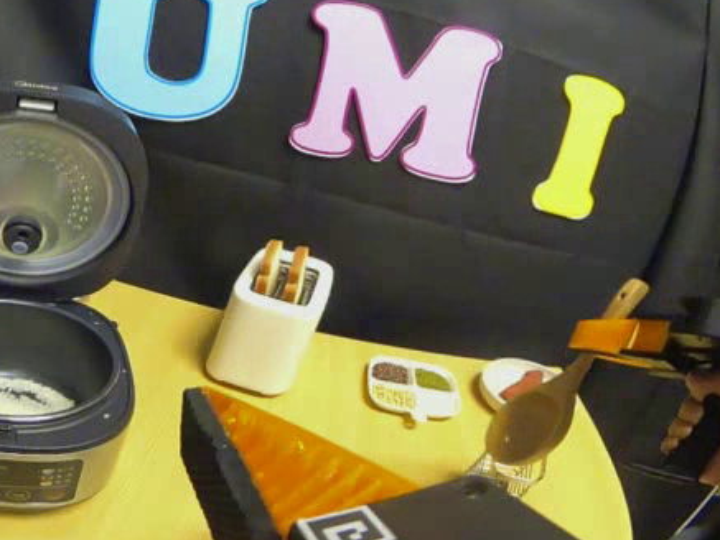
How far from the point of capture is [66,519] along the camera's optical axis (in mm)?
407

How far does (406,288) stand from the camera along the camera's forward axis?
1064 millimetres

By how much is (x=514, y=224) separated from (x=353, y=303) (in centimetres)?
36.6

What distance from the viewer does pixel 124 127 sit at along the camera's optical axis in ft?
1.36

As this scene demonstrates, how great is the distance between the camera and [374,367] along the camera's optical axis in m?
0.88

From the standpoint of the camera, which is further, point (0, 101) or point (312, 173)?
point (312, 173)

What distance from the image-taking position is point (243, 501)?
103 millimetres

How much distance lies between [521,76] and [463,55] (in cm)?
12.9

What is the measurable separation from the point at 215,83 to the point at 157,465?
0.71m

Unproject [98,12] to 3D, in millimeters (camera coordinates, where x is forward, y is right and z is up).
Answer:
(755, -443, 532)

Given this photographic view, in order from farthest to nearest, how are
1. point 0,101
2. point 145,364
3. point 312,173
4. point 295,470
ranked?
point 312,173 > point 145,364 > point 0,101 > point 295,470

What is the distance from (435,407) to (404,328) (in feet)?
1.03

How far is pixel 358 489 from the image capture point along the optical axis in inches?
4.41

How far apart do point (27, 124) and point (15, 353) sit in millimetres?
286

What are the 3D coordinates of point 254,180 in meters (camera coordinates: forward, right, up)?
(0.933, -0.192, 0.185)

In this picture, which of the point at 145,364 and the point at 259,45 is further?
the point at 259,45

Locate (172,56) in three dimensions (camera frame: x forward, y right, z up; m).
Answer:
(0.816, -0.314, 0.429)

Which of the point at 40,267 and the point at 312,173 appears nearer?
the point at 40,267

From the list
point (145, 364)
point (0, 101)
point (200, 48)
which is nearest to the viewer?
point (0, 101)

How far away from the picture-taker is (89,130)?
0.40 meters

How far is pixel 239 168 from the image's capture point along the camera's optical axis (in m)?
0.92

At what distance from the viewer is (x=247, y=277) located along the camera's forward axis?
0.73m

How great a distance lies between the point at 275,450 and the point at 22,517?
1.405 feet
